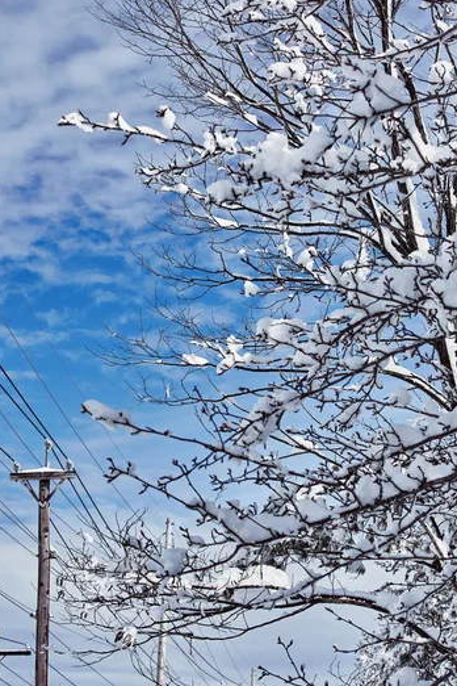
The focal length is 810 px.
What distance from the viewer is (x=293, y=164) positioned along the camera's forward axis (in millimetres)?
2720

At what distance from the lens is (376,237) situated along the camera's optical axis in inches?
237

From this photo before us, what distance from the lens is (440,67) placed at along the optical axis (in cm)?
418

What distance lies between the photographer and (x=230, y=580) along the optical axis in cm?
414

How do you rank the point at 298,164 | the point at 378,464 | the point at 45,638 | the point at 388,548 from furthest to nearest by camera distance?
the point at 45,638, the point at 388,548, the point at 378,464, the point at 298,164

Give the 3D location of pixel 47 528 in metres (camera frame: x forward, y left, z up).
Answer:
(14.82, 3.28, -3.37)

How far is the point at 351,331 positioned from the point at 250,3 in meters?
1.82

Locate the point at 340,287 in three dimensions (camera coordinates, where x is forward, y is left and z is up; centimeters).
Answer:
(316, -44, 22)

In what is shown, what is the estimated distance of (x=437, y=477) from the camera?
120 inches

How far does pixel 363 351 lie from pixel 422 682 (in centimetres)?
153

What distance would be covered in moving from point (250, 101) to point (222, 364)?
312 centimetres

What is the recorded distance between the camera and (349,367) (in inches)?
130

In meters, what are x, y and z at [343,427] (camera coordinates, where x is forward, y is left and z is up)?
(4.11, -0.58, -0.43)

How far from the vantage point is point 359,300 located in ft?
10.4

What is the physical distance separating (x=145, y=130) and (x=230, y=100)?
2.59 meters

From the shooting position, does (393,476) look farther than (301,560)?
No

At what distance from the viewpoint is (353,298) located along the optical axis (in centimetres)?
318

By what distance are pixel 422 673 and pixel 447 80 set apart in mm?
3201

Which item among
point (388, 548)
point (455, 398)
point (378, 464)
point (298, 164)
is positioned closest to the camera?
point (298, 164)

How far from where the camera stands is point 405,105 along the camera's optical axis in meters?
2.65

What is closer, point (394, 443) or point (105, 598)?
point (394, 443)

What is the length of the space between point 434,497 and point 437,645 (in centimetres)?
79

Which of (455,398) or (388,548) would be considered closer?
(455,398)
